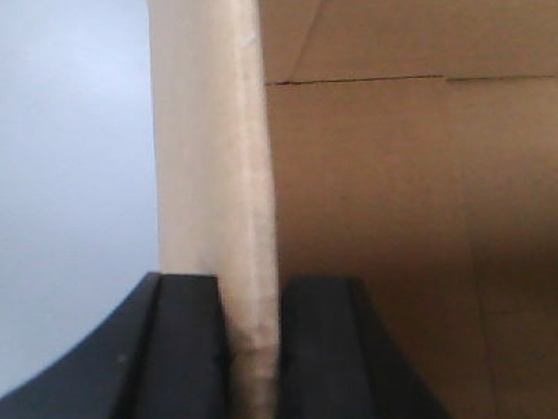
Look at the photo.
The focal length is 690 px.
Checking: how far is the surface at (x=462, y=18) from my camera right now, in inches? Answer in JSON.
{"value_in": 12.0}
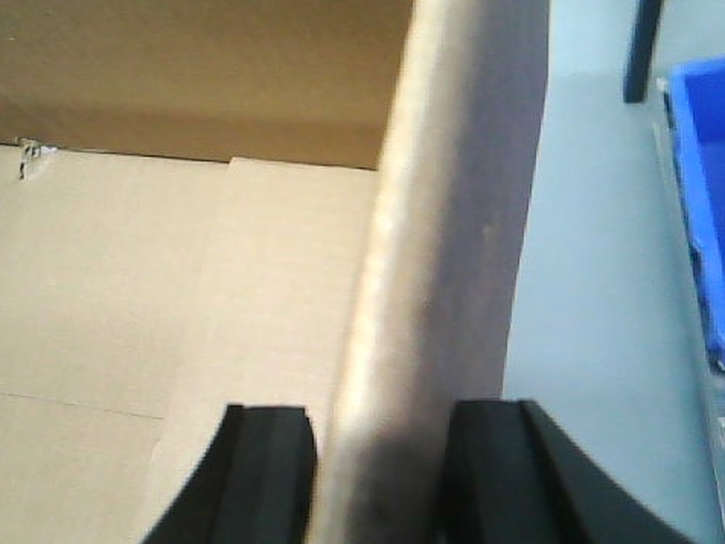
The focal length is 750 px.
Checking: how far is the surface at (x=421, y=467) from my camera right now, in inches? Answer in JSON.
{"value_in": 4.1}
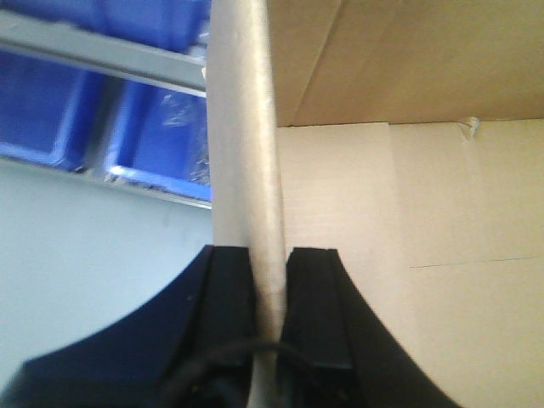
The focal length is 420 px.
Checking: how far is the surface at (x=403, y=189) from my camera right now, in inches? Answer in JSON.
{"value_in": 13.8}
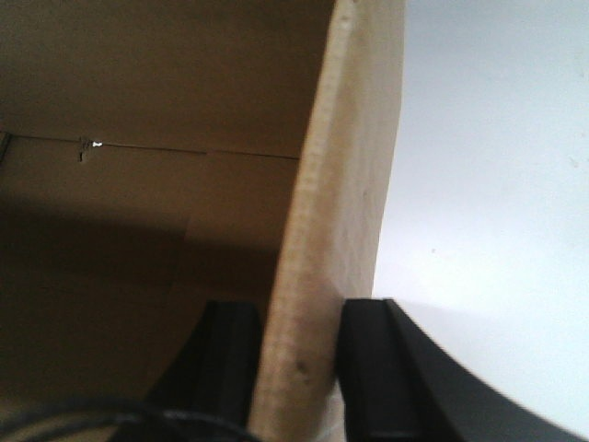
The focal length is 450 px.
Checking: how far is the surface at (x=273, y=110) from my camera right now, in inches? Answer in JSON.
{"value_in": 12.1}
